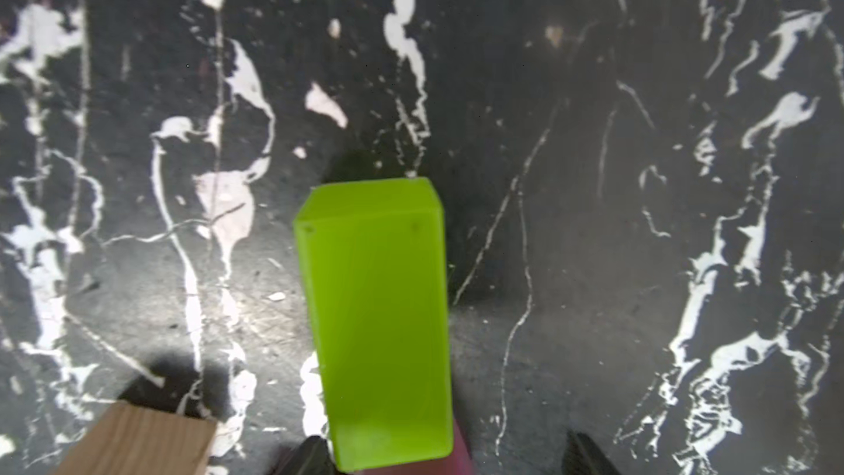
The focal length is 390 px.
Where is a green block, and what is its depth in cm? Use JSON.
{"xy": [367, 225], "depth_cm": 7.6}
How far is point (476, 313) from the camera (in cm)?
12.2
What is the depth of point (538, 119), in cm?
10.6
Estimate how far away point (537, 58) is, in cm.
10.2
